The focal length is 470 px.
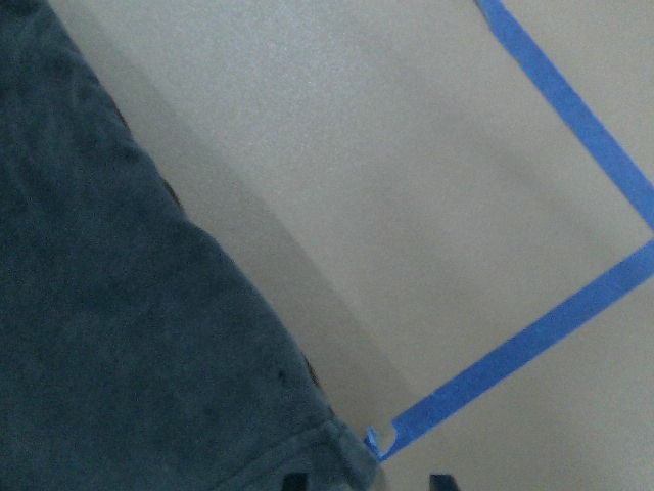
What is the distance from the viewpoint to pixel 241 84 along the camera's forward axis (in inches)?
7.36

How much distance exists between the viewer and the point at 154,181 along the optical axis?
0.559 feet

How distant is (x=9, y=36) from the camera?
7.48 inches

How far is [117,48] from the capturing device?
19.4 centimetres

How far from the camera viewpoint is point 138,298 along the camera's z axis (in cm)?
17.0

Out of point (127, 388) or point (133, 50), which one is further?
point (133, 50)

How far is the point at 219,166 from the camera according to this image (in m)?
0.184

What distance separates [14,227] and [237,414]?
0.371 feet

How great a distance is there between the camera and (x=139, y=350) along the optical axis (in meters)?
0.169

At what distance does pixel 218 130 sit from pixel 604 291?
154mm

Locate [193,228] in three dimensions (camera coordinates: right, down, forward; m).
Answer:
(-0.047, -0.005, 0.166)

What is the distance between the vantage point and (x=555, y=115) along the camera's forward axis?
173mm

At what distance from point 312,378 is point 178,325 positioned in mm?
51

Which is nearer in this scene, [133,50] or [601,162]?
[601,162]

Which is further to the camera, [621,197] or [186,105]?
[186,105]

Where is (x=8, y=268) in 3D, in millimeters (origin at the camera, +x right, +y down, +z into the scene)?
(-123, 9, 181)

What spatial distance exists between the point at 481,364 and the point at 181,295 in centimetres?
10.9

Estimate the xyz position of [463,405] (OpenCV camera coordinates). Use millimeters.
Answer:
(47, 56, 165)

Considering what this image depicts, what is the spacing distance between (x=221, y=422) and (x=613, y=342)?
138 mm

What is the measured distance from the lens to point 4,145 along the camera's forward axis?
18.7cm

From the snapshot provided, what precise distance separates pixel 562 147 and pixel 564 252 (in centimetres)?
3.8
